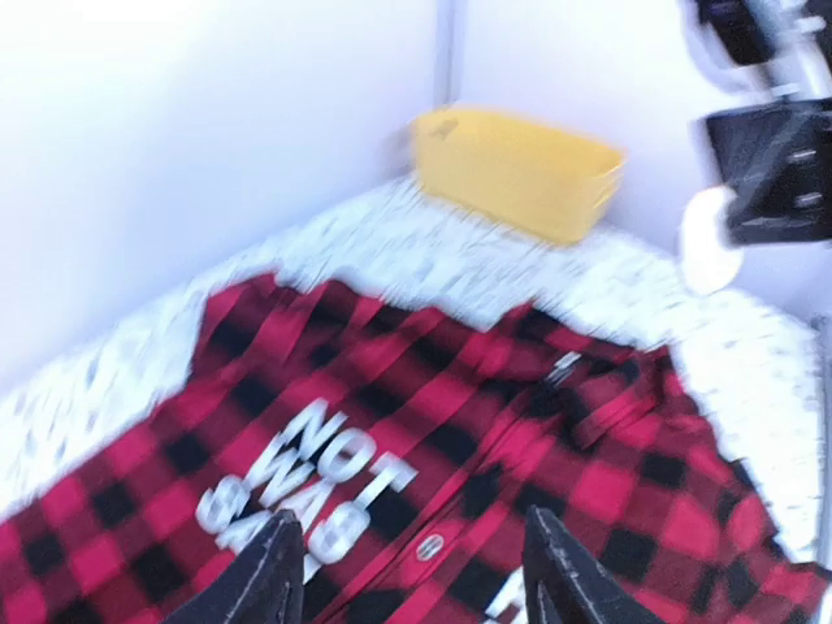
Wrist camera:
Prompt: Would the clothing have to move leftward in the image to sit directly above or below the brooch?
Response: no

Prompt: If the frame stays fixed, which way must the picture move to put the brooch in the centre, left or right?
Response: left

